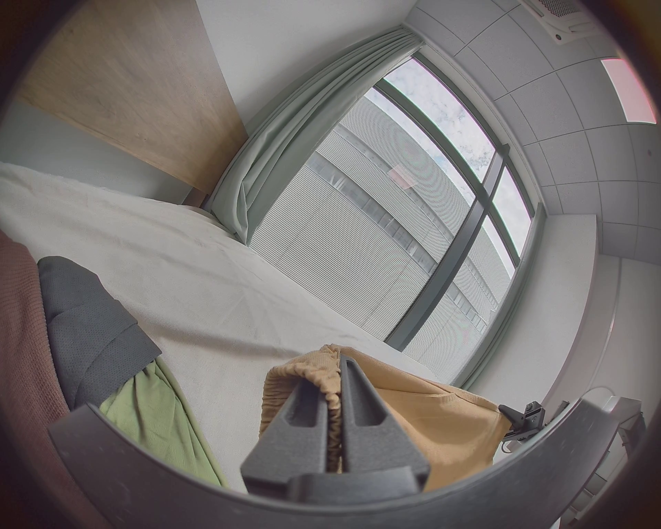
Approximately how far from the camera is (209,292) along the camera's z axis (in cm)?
30.4

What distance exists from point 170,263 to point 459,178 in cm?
187.9

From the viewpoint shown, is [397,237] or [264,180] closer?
[264,180]

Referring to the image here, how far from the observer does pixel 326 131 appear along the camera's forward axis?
0.86 m

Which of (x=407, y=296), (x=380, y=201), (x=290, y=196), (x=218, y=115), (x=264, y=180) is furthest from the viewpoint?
(x=407, y=296)

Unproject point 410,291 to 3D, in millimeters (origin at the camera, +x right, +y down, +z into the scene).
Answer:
(601, 199, 1268)

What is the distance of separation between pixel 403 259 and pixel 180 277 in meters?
1.24

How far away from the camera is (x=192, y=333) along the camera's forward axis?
0.614 ft

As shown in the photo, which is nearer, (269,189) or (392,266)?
(269,189)

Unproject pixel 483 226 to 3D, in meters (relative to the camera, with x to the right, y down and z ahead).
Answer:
(1.382, -0.350, 1.279)

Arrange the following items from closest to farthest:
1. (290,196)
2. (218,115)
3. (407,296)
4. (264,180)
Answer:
1. (218,115)
2. (264,180)
3. (290,196)
4. (407,296)

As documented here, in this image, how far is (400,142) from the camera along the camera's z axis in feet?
3.62

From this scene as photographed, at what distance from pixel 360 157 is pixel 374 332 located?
4.012ft

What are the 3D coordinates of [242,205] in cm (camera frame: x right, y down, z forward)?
(-43.3, -29.6, 80.0)

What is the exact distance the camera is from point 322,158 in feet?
3.29

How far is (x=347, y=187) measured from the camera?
3.481ft

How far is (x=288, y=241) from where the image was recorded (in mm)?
1010

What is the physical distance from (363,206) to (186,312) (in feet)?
3.54

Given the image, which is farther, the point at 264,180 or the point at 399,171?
the point at 399,171

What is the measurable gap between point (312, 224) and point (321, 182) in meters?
0.26

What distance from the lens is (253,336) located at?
11.30 inches

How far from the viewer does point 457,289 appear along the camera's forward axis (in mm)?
1279

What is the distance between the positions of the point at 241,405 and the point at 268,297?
0.37m
